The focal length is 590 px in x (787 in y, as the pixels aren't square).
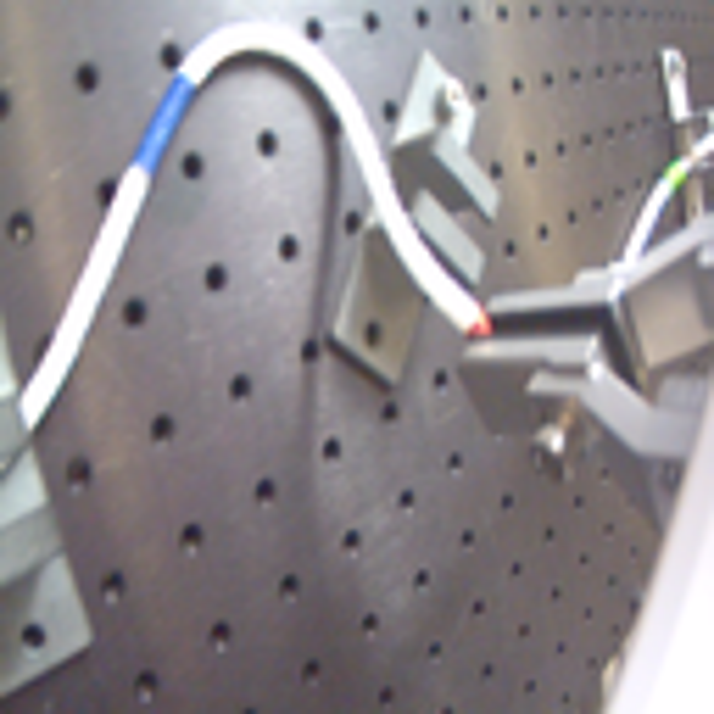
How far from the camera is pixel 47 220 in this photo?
13.0 centimetres

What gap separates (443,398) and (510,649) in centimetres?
9.5

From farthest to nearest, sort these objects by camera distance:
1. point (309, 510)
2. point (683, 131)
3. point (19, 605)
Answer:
point (683, 131)
point (309, 510)
point (19, 605)

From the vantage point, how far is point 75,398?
0.136m

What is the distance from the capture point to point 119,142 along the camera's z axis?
140 mm

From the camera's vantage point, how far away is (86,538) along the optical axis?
0.451ft

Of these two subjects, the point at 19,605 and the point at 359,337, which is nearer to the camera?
the point at 19,605

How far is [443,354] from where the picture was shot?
210 millimetres

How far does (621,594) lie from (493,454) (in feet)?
0.444

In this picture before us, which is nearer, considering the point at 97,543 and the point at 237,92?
the point at 97,543

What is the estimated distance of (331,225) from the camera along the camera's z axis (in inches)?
7.10

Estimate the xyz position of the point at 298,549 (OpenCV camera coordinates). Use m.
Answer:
(-0.019, 0.043, 0.175)

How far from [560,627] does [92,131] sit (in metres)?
0.250

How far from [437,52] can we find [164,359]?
0.429ft

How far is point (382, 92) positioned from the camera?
0.627 ft

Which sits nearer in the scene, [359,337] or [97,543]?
[97,543]

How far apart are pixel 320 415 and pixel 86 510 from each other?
73mm

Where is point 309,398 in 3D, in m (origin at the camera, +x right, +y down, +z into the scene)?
(-0.016, 0.008, 0.177)

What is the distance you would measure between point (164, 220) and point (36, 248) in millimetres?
35

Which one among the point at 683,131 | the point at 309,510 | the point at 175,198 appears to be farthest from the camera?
the point at 683,131

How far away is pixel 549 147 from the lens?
24.7 centimetres

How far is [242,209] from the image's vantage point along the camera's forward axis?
0.533 feet

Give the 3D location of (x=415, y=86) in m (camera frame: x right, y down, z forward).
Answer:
(0.018, -0.072, 0.194)
